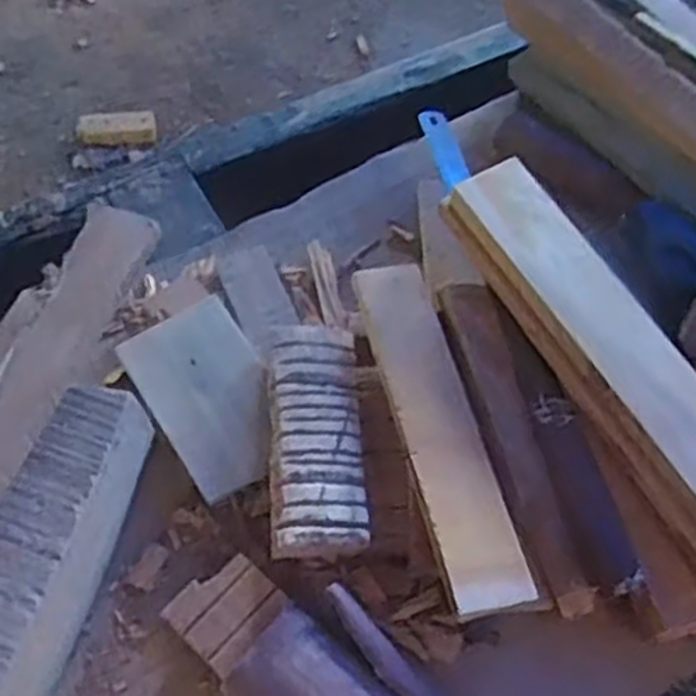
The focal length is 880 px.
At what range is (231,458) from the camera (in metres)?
0.49

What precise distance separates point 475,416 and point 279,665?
0.17 m

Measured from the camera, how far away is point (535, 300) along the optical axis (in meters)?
0.50

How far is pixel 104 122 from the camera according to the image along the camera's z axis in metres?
1.54

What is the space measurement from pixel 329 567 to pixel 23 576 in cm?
15.9

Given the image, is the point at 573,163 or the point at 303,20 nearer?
the point at 573,163

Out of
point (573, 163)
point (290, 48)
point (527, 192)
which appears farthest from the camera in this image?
point (290, 48)

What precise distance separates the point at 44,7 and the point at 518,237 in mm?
1566

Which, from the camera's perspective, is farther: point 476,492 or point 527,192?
point 527,192

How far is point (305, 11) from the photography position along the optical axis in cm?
179.5

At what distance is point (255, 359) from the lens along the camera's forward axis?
52.5cm

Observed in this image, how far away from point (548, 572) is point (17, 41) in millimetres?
1604

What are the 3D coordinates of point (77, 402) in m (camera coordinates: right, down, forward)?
(-0.131, 0.027, 0.431)

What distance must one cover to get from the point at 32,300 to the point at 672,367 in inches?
13.27

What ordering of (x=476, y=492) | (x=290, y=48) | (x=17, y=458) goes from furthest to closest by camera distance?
(x=290, y=48)
(x=476, y=492)
(x=17, y=458)

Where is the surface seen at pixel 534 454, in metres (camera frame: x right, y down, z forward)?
(0.101, 0.058, 0.475)

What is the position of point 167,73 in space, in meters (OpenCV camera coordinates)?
(-0.346, -0.526, 1.684)

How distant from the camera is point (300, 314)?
554 millimetres

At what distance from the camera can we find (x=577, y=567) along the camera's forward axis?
45.1 centimetres

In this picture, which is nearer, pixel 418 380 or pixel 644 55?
pixel 418 380

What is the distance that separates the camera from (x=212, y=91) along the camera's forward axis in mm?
1658

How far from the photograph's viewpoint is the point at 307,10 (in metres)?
1.80

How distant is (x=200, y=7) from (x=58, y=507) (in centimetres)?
159.8
